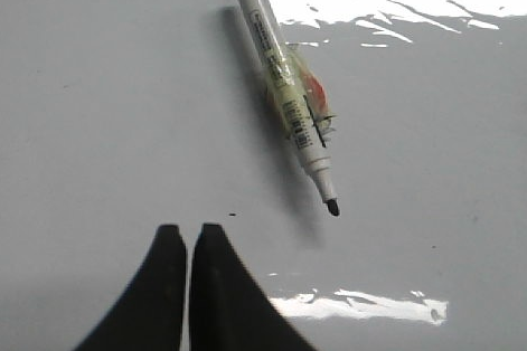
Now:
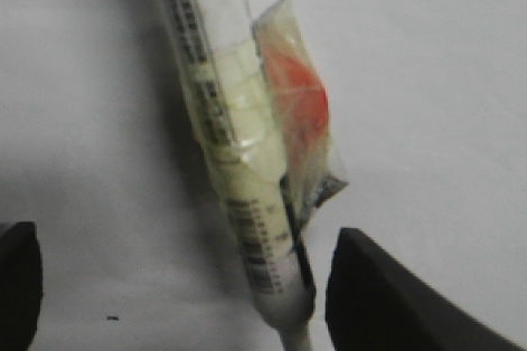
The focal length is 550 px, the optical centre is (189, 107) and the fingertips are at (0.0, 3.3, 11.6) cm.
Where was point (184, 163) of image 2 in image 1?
[267, 127]
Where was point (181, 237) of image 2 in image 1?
[267, 168]
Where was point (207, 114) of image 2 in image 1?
[272, 69]
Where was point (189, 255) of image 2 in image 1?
[271, 177]
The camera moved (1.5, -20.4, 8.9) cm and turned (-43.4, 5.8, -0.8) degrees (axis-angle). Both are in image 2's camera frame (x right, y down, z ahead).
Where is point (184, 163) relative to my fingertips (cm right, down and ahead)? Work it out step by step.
In image 1: (267, 127)
Lens distortion: small
Without the rotation = (267, 127) rotated by (43.4, -5.8, 0.8) degrees = (227, -373)
Disparity in y = -373 - 163 = -536 px
Pixels from centre = -373 - 107 = -480 px
Depth = (focal length * move down - pixels from centre * move ahead) / disparity = (550 * (-20.4) - (-480) * 8.9) / (-536) = (-11220 - (-4272)) / (-536) = -6948 / (-536) = 13.0 cm
Right of the camera = (x - centre x) * depth / focal length = (184 - 189) * 13.0 / 550 = -0.1 cm
Down from the camera = (y - centre y) * depth / focal length = (163 - 107) * 13.0 / 550 = 1.3 cm
Offset = (right, down, depth) - fingertips = (-0.1, 1.3, 13.0) - (0.0, 3.3, 11.6) = (-0.1, -2.0, 1.4) cm
If I closed now, would that point be between the fingertips? no
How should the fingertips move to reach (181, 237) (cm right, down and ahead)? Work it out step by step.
In image 1: (267, 168)
Lens distortion: small
Without the rotation = (267, 168) rotated by (43.4, -5.8, 0.8) degrees = (222, -306)
Disparity in y = -306 - 237 = -543 px
Pixels from centre = -306 - 107 = -413 px
Depth = (focal length * move down - pixels from centre * move ahead) / disparity = (550 * (-20.4) - (-413) * 8.9) / (-543) = (-11220 - (-3675.7)) / (-543) = -7544.3 / (-543) = 13.9 cm
Right of the camera = (x - centre x) * depth / focal length = (181 - 189) * 13.9 / 550 = -0.2 cm
Down from the camera = (y - centre y) * depth / focal length = (237 - 107) * 13.9 / 550 = 3.3 cm
Offset = (right, down, depth) - fingertips = (-0.2, 3.3, 13.9) - (0.0, 3.3, 11.6) = (-0.2, 0.0, 2.3) cm
If I closed now, would that point be between the fingertips? no
